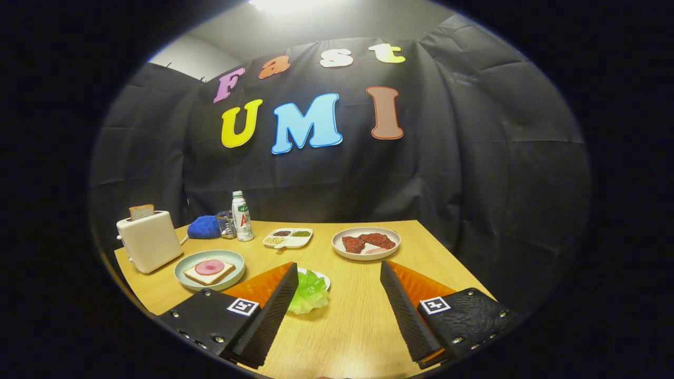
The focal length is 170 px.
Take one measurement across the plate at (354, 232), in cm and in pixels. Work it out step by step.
Real span ~ 20.4 cm
Edges: (331, 243), (399, 243)
Apparent span = 399 - 331 = 68 px
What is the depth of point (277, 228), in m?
0.70
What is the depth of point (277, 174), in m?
0.77
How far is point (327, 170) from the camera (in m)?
0.74
